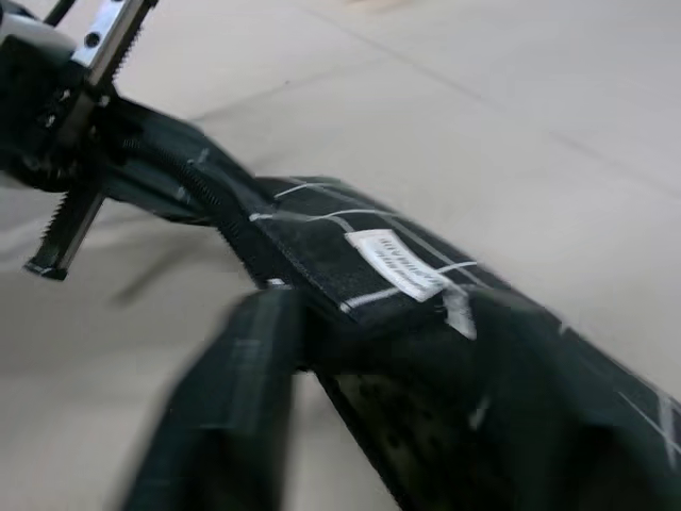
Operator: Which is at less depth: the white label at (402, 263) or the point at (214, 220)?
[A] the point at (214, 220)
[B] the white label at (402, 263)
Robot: [B] the white label at (402, 263)
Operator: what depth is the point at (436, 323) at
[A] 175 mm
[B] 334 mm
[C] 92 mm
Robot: [C] 92 mm
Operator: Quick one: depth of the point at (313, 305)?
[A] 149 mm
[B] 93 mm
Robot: [B] 93 mm
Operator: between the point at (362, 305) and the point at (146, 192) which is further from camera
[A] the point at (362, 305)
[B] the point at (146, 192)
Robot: [B] the point at (146, 192)
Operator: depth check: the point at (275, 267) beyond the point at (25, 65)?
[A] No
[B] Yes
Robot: [A] No
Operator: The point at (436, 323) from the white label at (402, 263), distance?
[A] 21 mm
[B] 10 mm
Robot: [A] 21 mm
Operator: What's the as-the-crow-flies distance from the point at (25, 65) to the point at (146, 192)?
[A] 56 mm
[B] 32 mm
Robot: [A] 56 mm
